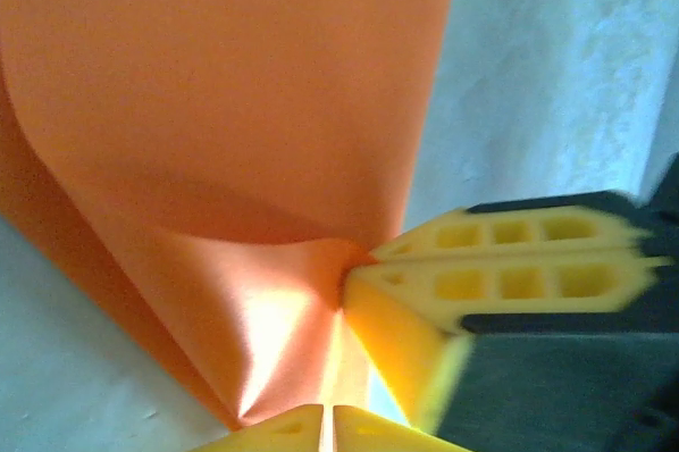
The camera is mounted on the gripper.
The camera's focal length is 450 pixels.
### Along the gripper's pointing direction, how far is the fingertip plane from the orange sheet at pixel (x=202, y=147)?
8 millimetres.

